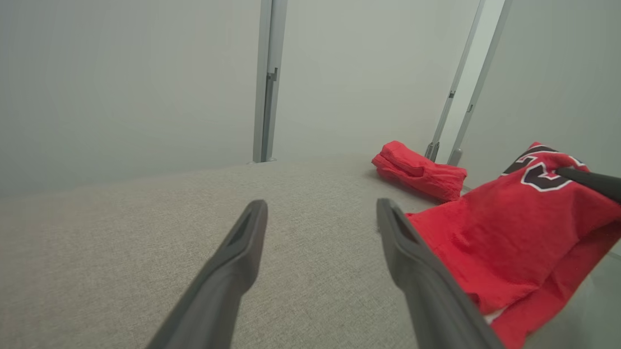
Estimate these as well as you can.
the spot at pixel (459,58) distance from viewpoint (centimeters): 119.3
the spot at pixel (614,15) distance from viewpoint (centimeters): 72.5
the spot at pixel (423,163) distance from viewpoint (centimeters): 45.1
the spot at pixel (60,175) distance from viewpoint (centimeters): 54.6
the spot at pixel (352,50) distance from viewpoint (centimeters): 86.1
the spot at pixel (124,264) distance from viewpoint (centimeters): 23.2
